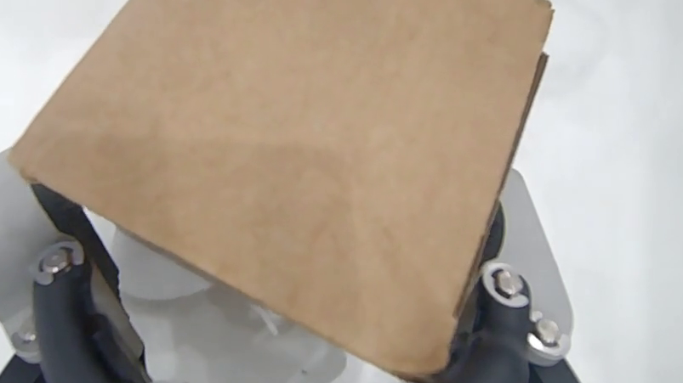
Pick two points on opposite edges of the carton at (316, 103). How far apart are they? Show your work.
Actual size ≈ 9.5 cm
Edges: (128, 2), (497, 201)
Size in pixels = √((497 - 128)² + (201 - 2)²) = 419 px
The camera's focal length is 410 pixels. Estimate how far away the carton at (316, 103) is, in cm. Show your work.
Depth = focal length × actual size / size in pixels = 410 × 9.5 / 419 = 9.3 cm
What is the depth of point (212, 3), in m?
0.09
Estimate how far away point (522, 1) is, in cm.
10.7
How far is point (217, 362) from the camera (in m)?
0.13
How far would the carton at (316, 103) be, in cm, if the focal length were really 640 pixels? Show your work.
Depth = focal length × actual size / size in pixels = 640 × 9.5 / 419 = 14.5 cm
